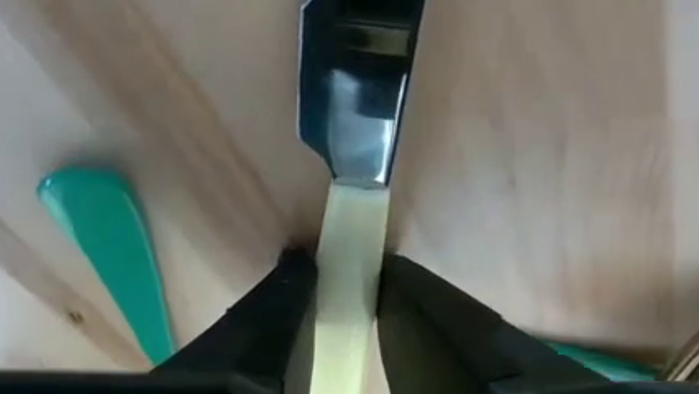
sideways move to the cream-handled knife near [348, 276]: Left by 2 mm.
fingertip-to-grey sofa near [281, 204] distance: Not in view.
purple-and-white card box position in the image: Purple-and-white card box not visible.
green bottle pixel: Can't see any green bottle.
the green handle near [112, 263] horizontal offset from tool tip: Left by 43 mm.
